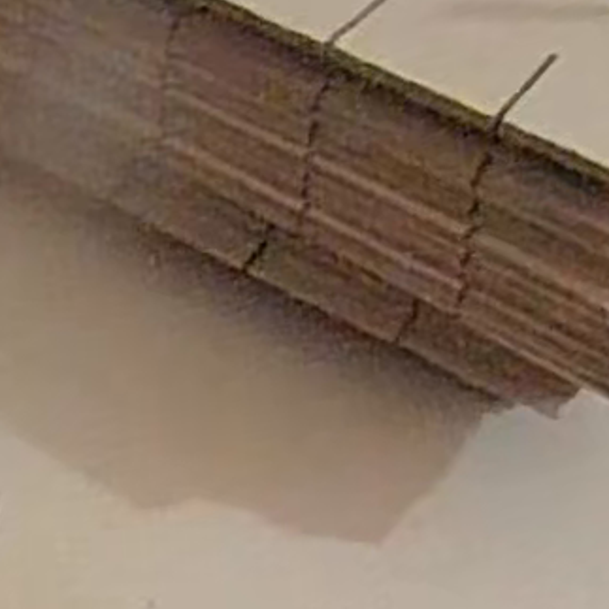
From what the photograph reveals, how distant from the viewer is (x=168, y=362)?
60.0 cm

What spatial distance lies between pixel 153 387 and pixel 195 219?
0.273 ft

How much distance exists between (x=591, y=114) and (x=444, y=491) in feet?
0.613

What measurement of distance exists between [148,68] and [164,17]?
0.024m

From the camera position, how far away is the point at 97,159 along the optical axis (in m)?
0.593

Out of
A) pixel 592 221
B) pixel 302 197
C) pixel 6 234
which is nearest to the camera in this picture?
pixel 592 221

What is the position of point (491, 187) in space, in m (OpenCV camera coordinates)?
(0.074, -0.046, 0.517)

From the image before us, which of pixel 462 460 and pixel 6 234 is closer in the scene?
pixel 462 460

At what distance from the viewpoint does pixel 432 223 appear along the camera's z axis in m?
0.530

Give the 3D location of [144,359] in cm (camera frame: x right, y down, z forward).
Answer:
(-7.7, 2.6, 60.4)

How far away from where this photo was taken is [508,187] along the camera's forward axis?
1.687ft

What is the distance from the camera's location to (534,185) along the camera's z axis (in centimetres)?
50.9

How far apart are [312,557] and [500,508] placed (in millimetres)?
88

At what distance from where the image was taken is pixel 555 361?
1.715 ft

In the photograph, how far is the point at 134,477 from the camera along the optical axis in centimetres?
60.0

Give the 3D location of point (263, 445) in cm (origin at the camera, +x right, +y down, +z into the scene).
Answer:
(-1.9, 6.5, 58.4)

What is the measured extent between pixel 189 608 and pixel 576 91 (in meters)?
0.288

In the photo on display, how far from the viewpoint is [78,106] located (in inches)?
23.11

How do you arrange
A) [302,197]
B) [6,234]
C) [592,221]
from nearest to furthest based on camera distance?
[592,221], [302,197], [6,234]

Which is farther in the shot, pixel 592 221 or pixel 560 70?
pixel 560 70

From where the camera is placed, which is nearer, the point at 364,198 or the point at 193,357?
the point at 364,198

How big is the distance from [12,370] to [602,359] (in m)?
0.279

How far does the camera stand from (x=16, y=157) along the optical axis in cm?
61.3
